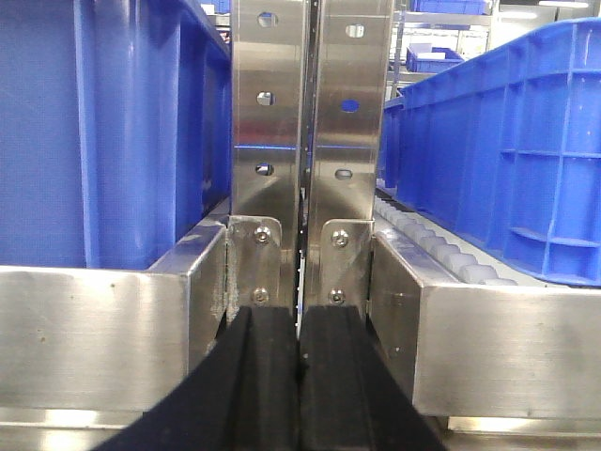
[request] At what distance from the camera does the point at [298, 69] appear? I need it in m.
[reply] around 0.303 m
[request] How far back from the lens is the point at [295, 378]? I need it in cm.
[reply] around 8.3 cm
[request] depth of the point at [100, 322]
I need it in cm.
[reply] around 21.5 cm
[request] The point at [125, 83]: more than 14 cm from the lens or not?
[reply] yes
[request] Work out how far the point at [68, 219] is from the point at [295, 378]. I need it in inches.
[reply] around 8.1 in
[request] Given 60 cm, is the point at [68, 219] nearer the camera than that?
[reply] yes
